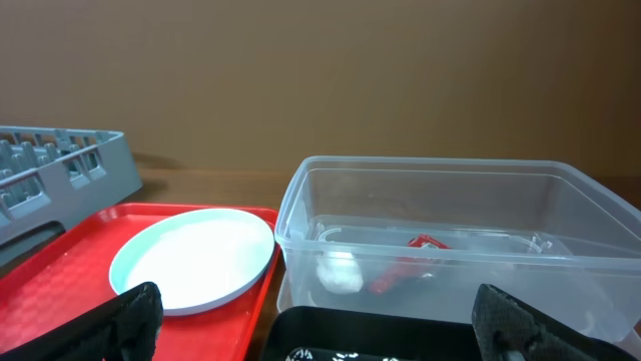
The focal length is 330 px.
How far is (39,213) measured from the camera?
1.412ft

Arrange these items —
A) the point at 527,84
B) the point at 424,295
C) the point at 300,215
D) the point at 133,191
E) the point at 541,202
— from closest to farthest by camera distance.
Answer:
the point at 424,295 → the point at 300,215 → the point at 541,202 → the point at 527,84 → the point at 133,191

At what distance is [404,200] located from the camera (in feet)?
1.390

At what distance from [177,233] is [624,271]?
0.456m

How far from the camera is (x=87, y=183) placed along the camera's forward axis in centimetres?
49.1

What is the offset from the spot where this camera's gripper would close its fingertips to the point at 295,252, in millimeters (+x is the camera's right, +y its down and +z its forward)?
(-18, 25, 172)

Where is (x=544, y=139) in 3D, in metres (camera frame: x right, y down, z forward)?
(0.386, -0.067, 0.548)

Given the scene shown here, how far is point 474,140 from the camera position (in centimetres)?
56.2

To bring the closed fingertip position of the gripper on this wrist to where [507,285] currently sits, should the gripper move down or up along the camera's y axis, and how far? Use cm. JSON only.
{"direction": "down", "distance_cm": 4.8}

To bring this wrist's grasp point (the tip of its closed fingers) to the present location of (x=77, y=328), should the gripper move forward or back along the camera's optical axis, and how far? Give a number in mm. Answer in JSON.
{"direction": "back", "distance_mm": 30}

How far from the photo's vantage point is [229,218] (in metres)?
0.456

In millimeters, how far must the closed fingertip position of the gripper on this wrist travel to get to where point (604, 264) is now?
239

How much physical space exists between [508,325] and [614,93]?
62.0 cm

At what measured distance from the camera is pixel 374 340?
26.3 cm

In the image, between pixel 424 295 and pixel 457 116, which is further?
pixel 457 116

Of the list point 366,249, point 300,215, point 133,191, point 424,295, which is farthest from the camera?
point 133,191

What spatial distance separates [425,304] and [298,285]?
112mm

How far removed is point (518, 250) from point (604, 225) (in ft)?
0.330

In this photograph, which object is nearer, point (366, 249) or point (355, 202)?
point (366, 249)

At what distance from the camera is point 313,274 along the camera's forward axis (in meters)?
0.283

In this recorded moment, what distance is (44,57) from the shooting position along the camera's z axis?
0.586 meters

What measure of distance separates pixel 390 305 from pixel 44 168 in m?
0.471

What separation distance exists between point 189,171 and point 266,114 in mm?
199

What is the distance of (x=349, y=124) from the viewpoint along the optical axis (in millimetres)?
575

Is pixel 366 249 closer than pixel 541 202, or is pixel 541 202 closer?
pixel 366 249

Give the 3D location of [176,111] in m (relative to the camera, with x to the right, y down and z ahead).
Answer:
(-0.262, -0.125, 0.602)

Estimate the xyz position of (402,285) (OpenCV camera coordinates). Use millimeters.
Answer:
(71, 89, 273)
